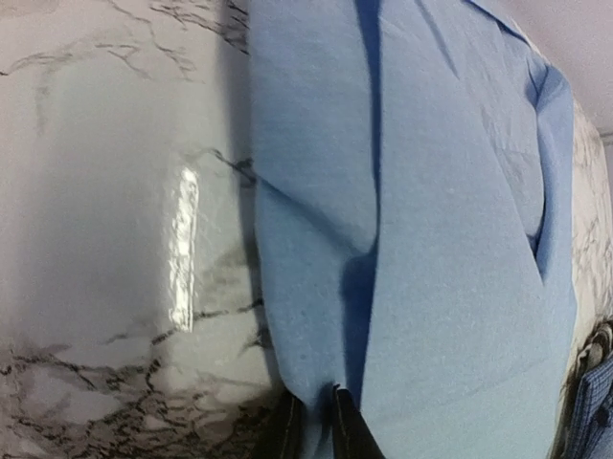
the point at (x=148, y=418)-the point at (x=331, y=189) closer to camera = The point at (x=148, y=418)
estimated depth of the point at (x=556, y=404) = 23 centimetres
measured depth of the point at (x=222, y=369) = 9 centimetres
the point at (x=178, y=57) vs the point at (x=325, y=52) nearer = The point at (x=178, y=57)
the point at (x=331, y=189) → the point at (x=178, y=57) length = 7 centimetres
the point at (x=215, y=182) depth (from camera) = 9 centimetres
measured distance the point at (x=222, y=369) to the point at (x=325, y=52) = 11 centimetres
